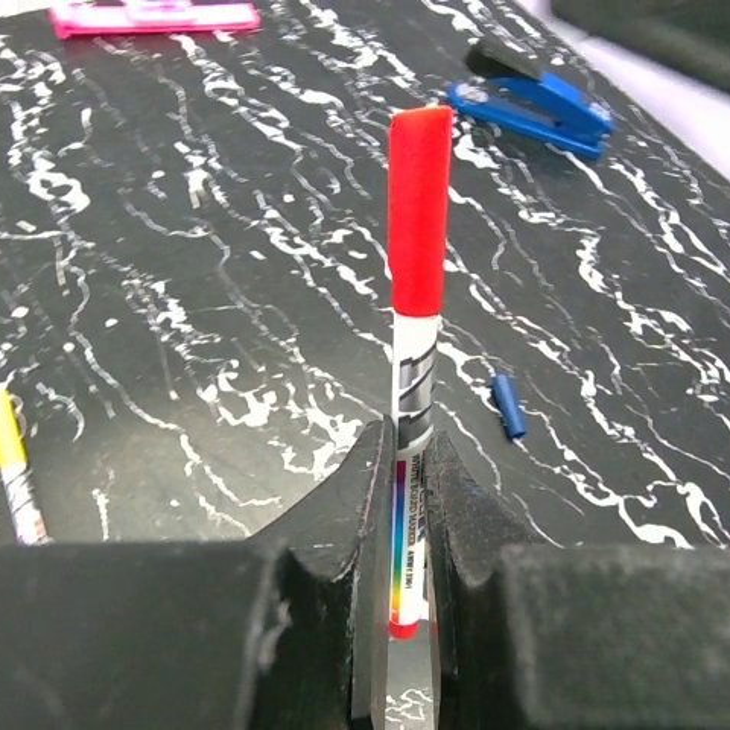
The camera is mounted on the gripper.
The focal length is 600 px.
Q: Which of the blue cap at [504, 388] or the red cap at [418, 175] would a wiper moving upward from the image's bottom border reach sooner?
A: the red cap
B: the blue cap
A: B
Q: Dragging both straight at the camera, does the blue cap at [504, 388] reach it after the red cap at [418, 175]?
A: yes
B: no
A: A
Q: Would the blue cap at [504, 388] have to move leftward in the picture to reach its centre?
A: no
B: yes
A: B
